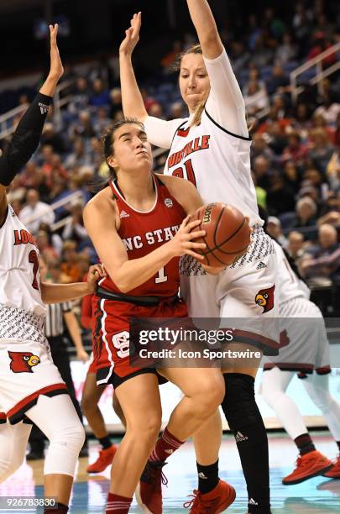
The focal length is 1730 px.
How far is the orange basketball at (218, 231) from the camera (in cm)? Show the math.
Edge pixels: (221, 203), (221, 269)
Real size ≈ 30.1 cm
Apparent size = 269 − 203 = 66 px
Depth = focal length × real size ÷ apparent size = 1730 × 30.1 ÷ 66 = 789.0 cm
